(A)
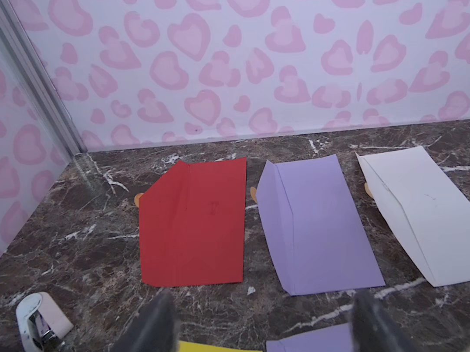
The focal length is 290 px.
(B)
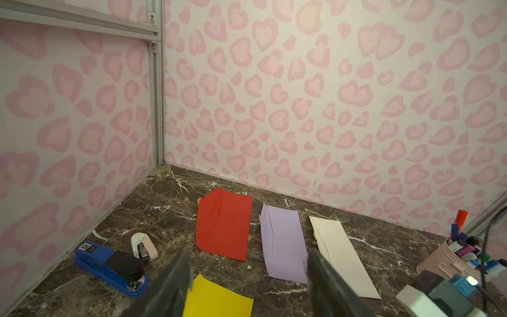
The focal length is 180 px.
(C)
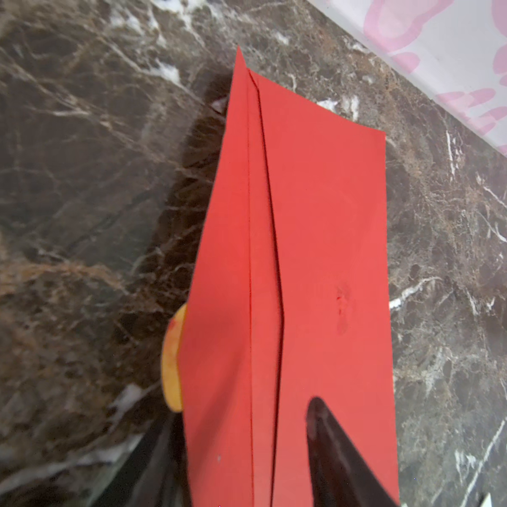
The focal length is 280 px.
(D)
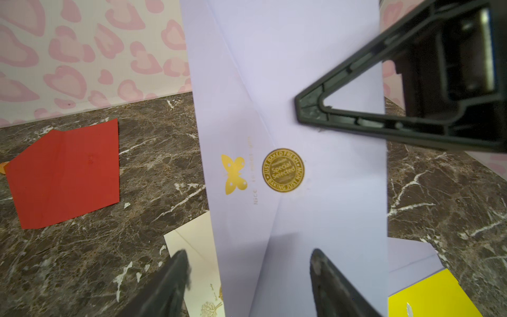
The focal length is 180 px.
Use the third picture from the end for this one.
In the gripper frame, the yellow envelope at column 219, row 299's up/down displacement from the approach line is 30.0 cm down.
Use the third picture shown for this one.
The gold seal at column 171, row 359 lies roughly 3.0 cm from the fingertips.
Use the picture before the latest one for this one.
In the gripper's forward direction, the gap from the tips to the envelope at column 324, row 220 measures 7.6 cm.
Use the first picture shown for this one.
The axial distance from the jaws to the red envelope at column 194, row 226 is 26.7 cm.
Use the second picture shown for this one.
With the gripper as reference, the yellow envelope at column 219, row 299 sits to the left.
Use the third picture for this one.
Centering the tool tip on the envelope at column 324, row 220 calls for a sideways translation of 4.0 cm to the right.
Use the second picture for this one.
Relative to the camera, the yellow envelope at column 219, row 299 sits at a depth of 34.7 cm.
